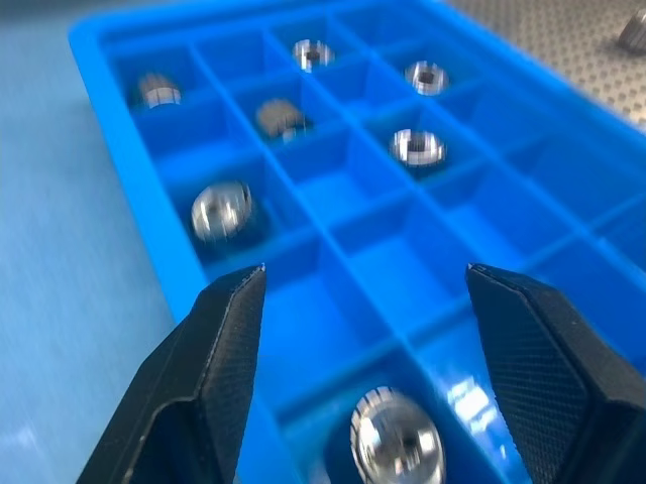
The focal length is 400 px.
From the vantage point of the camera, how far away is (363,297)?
0.151 meters

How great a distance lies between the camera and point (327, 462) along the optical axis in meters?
0.137

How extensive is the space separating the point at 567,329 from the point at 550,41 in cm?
39.8

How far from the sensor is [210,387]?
0.063m

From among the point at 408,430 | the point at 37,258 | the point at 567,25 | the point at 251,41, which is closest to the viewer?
the point at 408,430

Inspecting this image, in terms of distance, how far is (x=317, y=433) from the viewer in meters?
0.142

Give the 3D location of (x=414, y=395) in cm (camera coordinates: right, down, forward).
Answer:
(3.1, 5.3, 14.0)

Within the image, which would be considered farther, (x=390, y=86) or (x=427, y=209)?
(x=390, y=86)

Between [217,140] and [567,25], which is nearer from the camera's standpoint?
[217,140]

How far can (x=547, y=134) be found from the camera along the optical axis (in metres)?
0.217

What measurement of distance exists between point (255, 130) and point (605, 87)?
301mm

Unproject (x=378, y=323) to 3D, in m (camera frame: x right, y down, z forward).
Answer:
(0.019, 0.029, 0.148)

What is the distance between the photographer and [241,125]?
20.7 centimetres

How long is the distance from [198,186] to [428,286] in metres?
0.119

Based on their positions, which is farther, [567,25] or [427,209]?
[567,25]

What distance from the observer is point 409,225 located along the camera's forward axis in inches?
7.52

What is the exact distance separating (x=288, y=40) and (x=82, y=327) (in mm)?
218

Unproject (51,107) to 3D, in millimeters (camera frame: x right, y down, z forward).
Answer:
(-177, -91, 250)

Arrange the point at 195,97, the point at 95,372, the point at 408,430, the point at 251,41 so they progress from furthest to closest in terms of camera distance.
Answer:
the point at 251,41
the point at 195,97
the point at 95,372
the point at 408,430

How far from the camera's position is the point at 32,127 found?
9.36 inches

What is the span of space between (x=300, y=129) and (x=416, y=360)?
140 mm

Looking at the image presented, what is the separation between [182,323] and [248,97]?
0.616ft

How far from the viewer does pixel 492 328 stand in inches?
3.54
